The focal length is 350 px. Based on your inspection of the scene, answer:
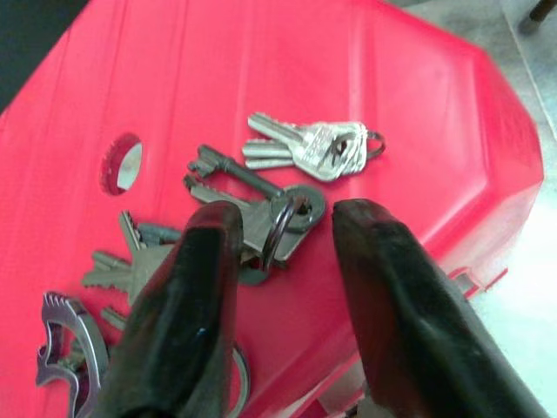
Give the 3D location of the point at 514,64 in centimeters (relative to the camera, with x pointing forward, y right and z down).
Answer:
(52.4, 35.4, -21.1)

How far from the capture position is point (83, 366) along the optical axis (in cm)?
14.2

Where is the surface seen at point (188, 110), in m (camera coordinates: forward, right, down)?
(0.156, -0.039, -0.042)

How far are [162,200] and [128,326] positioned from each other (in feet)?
0.317

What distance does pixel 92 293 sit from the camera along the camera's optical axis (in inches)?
6.17

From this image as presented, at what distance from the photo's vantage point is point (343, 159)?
0.112 m

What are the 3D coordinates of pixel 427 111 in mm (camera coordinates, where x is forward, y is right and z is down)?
(109, 46, -29)

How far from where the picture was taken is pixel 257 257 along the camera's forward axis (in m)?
0.111

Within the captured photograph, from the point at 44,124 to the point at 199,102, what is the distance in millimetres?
124

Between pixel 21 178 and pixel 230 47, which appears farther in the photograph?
pixel 21 178

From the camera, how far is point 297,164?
0.120 meters

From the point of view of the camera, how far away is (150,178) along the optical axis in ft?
0.518

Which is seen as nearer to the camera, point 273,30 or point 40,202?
point 273,30

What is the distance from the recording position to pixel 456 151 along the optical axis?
102 mm

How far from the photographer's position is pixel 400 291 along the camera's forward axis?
0.060m

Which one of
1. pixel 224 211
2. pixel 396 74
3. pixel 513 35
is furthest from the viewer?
pixel 513 35

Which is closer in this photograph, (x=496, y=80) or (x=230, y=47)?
(x=496, y=80)

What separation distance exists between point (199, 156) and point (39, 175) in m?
0.125

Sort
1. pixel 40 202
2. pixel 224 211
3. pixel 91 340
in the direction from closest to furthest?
1. pixel 224 211
2. pixel 91 340
3. pixel 40 202

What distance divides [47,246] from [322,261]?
5.96 inches

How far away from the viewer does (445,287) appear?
0.060 meters

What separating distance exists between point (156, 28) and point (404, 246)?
0.574 ft

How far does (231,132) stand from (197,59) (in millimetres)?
46
